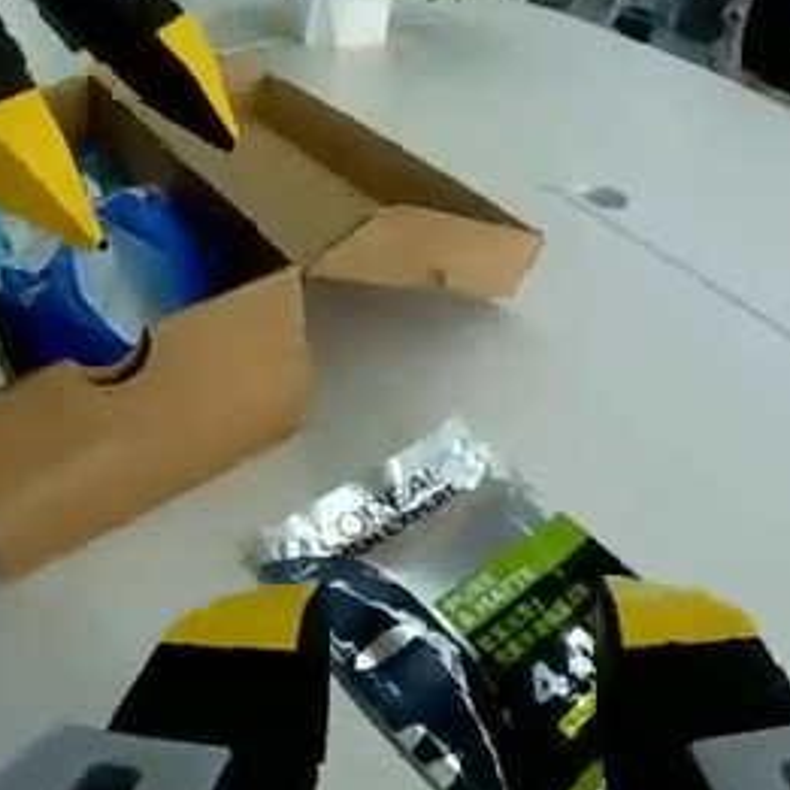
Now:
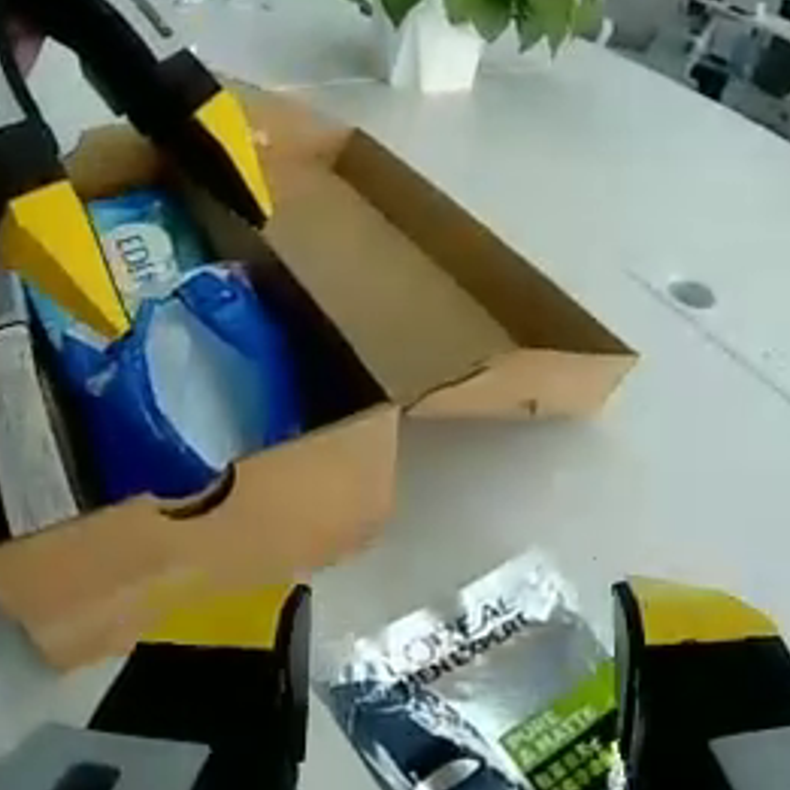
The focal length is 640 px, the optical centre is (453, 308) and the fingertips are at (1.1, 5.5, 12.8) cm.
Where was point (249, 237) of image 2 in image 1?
[166, 161]
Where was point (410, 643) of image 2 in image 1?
[340, 516]
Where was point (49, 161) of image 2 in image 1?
[16, 72]
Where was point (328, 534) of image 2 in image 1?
[250, 412]
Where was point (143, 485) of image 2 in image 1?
[68, 358]
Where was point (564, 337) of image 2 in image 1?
[458, 208]
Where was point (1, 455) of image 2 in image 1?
out of view
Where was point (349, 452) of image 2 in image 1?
[256, 318]
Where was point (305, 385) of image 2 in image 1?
[217, 274]
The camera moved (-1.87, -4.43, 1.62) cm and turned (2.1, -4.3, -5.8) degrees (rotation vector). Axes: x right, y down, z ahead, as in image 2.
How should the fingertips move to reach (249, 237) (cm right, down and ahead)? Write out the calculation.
In image 1: (166, 161)
Lens distortion: too large to triangulate
Depth: about 30.0 cm
Right of the camera: about -10.0 cm
Down from the camera: about -3.5 cm
From the fingertips = (right, down, depth) - fingertips = (-10.0, -3.5, 30.0) - (1.1, 5.5, 12.8) = (-11.1, -9.0, 17.2) cm
Is that point where the fingertips would close? no
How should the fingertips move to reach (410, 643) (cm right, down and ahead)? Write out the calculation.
In image 1: (340, 516)
Lens distortion: too large to triangulate
Depth: about 23.1 cm
Right of the camera: about -1.7 cm
Down from the camera: about 13.4 cm
From the fingertips = (right, down, depth) - fingertips = (-1.7, 13.4, 23.1) - (1.1, 5.5, 12.8) = (-2.8, 7.9, 10.3) cm
Is that point where the fingertips would close? no
